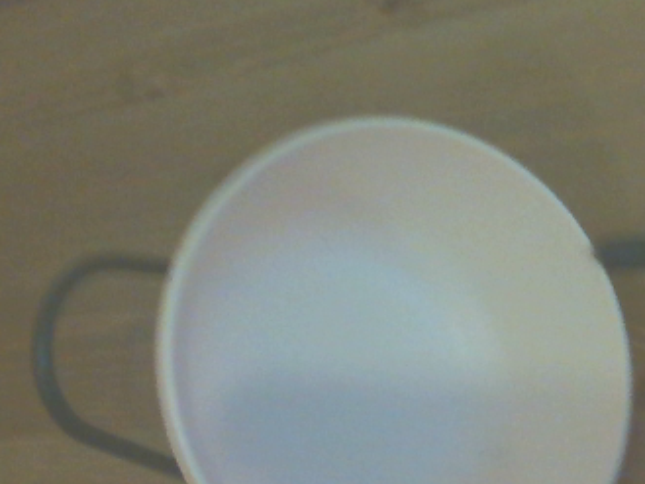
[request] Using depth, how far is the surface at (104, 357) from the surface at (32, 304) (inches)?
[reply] 2
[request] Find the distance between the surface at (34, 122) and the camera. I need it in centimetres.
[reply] 52
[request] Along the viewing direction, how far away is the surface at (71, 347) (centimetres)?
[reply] 46
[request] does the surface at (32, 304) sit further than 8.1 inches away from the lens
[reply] Yes.
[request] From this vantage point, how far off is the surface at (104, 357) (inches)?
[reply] 18
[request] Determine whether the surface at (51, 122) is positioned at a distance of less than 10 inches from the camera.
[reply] No.
